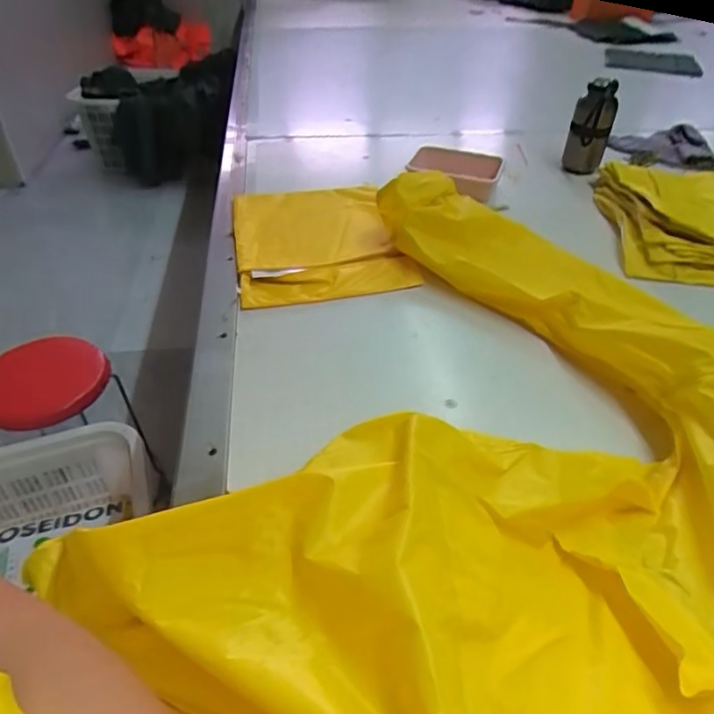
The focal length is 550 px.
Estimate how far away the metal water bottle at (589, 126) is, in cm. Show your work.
Endpoints: (605, 78), (576, 174)
Physical size ≈ 20.6 cm
Size in the image = √((605 - 576)² + (174 - 78)²) = 100 px
Depth = focal length × physical size / size in the image = 550 × 20.6 / 100 = 113.3 cm
